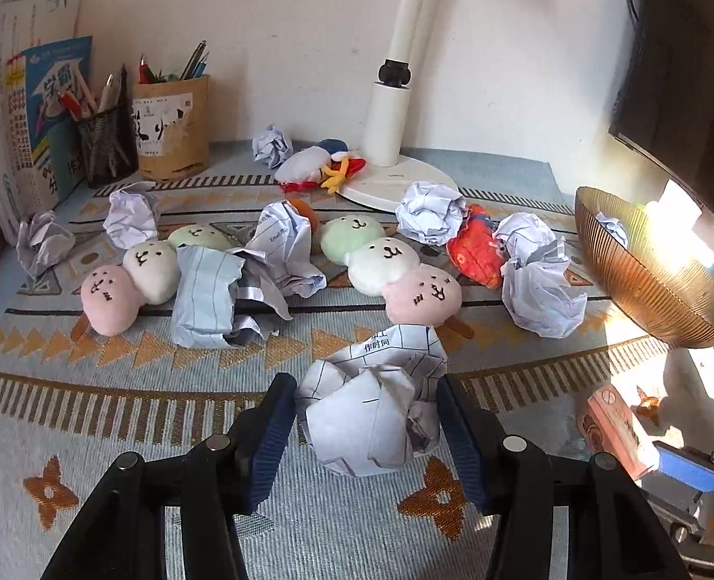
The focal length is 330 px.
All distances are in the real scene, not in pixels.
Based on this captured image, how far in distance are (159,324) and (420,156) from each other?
40.3 centimetres

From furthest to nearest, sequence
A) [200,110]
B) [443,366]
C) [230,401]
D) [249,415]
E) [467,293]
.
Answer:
[200,110]
[467,293]
[230,401]
[443,366]
[249,415]

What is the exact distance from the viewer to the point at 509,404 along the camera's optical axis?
0.552 feet

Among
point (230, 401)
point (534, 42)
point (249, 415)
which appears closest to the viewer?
point (249, 415)

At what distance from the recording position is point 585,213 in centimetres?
25.5

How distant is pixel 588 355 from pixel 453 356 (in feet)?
0.412

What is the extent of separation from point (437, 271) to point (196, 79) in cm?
31.9

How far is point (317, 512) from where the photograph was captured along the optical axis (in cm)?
11.5

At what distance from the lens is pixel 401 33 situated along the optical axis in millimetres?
270

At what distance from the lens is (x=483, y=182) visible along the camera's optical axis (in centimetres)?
43.7

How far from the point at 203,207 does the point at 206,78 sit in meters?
0.158

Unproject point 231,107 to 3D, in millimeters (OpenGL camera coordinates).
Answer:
(-167, 242, -358)

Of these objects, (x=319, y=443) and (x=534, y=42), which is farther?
(x=534, y=42)

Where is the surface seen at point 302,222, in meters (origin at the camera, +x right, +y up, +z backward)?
(-0.036, 0.045, -0.210)

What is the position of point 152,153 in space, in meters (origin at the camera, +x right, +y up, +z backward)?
(-0.231, 0.155, -0.288)

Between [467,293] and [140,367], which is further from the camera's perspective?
[467,293]

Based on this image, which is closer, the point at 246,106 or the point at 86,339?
the point at 86,339

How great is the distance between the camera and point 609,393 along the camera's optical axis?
0.129 meters

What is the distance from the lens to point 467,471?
75 mm

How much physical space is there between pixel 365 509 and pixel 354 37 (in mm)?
463

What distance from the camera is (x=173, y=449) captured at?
0.401 ft

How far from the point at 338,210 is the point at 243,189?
10.6 centimetres

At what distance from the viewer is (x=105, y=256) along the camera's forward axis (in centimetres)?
21.3
